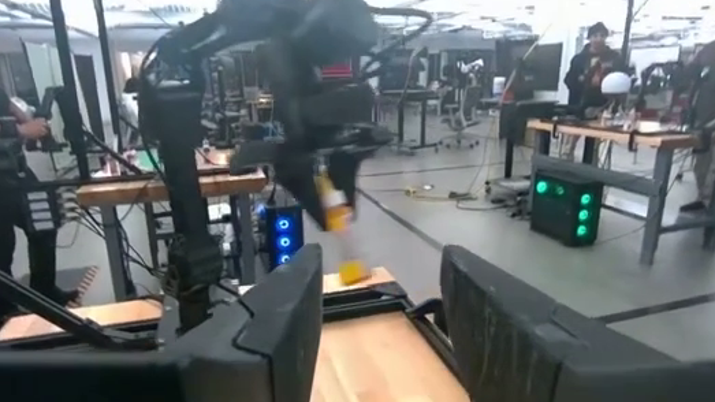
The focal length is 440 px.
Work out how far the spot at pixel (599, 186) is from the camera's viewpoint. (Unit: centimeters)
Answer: 356.8 centimeters
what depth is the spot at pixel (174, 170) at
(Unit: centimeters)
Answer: 64.6 centimeters
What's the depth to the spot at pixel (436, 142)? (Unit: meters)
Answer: 6.070 meters
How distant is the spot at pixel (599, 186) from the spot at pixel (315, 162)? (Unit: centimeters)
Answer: 367.3 centimeters
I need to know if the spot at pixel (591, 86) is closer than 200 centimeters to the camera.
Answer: no
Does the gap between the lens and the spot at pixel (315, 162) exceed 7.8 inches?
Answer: yes
